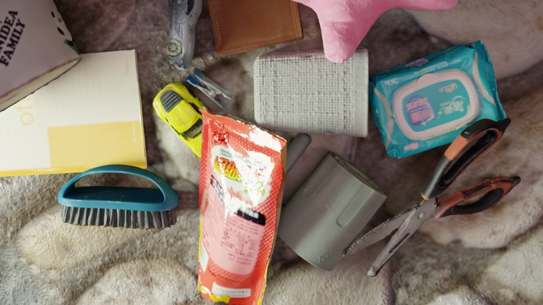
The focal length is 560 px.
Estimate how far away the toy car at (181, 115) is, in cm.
64.7
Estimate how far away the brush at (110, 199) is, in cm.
65.7
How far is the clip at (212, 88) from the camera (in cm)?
64.3
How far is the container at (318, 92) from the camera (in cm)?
60.0
